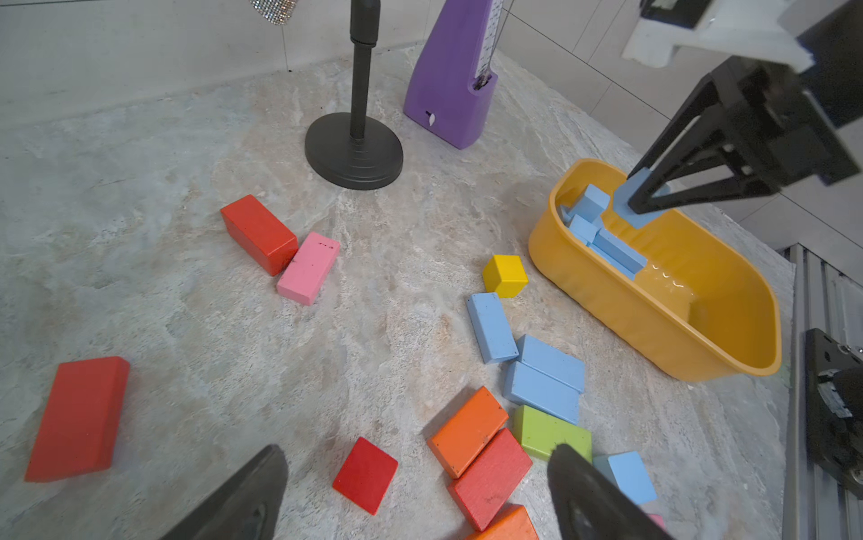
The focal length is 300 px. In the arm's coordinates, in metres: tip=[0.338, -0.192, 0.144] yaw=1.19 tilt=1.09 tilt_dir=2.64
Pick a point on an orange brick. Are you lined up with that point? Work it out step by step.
Orange brick: pixel (463, 437)
Spot straight below the gripper: (381, 476)
Gap right in the picture ~ 0.058 m
Gap up in the picture ~ 0.023 m
Picture right, in the arm's axes = (cos(yaw), sin(yaw)) = (cos(1.19), sin(1.19)) = (0.372, 0.928)
Picture up, in the arm's axes = (-sin(yaw), cos(yaw)) = (-0.928, 0.372)
Move = gap right * picture right + gap up * picture up = 0.058 * (0.372, 0.928) + 0.023 * (-0.928, 0.372) = (0.000, 0.062) m
New position = tip + move = (0.338, -0.192) + (0.000, 0.062) = (0.338, -0.130) m
Length of the move = sqrt(0.000**2 + 0.062**2) = 0.062 m
Lined up (within 0.02 m)? 0.062 >= 0.02, so no
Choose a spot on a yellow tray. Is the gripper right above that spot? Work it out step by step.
Yellow tray: pixel (696, 312)
Spot straight below the gripper: (381, 476)
Gap right in the picture ~ 0.357 m
Gap up in the picture ~ 0.157 m
Picture right, in the arm's axes = (cos(yaw), sin(yaw)) = (cos(1.19), sin(1.19)) = (0.372, 0.928)
Picture up, in the arm's axes = (-sin(yaw), cos(yaw)) = (-0.928, 0.372)
Move = gap right * picture right + gap up * picture up = 0.357 * (0.372, 0.928) + 0.157 * (-0.928, 0.372) = (-0.013, 0.390) m
New position = tip + move = (0.338, -0.192) + (-0.013, 0.390) = (0.325, 0.198) m
Length of the move = sqrt((-0.013)**2 + 0.390**2) = 0.390 m
Lined up (within 0.02 m)? 0.390 >= 0.02, so no
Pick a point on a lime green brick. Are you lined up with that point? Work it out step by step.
Lime green brick: pixel (540, 432)
Spot straight below the gripper: (381, 476)
Gap right in the picture ~ 0.119 m
Gap up in the picture ~ 0.028 m
Picture right, in the arm's axes = (cos(yaw), sin(yaw)) = (cos(1.19), sin(1.19)) = (0.372, 0.928)
Picture up, in the arm's axes = (-sin(yaw), cos(yaw)) = (-0.928, 0.372)
Move = gap right * picture right + gap up * picture up = 0.119 * (0.372, 0.928) + 0.028 * (-0.928, 0.372) = (0.018, 0.121) m
New position = tip + move = (0.338, -0.192) + (0.018, 0.121) = (0.356, -0.071) m
Length of the move = sqrt(0.018**2 + 0.121**2) = 0.122 m
Lined up (within 0.02 m)? 0.122 >= 0.02, so no
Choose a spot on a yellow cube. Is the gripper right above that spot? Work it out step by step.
Yellow cube: pixel (504, 276)
Spot straight below the gripper: (381, 476)
Gap right in the picture ~ 0.102 m
Gap up in the picture ~ 0.146 m
Picture right, in the arm's axes = (cos(yaw), sin(yaw)) = (cos(1.19), sin(1.19)) = (0.372, 0.928)
Picture up, in the arm's axes = (-sin(yaw), cos(yaw)) = (-0.928, 0.372)
Move = gap right * picture right + gap up * picture up = 0.102 * (0.372, 0.928) + 0.146 * (-0.928, 0.372) = (-0.098, 0.149) m
New position = tip + move = (0.338, -0.192) + (-0.098, 0.149) = (0.240, -0.043) m
Length of the move = sqrt((-0.098)**2 + 0.149**2) = 0.178 m
Lined up (within 0.02 m)? 0.178 >= 0.02, so no
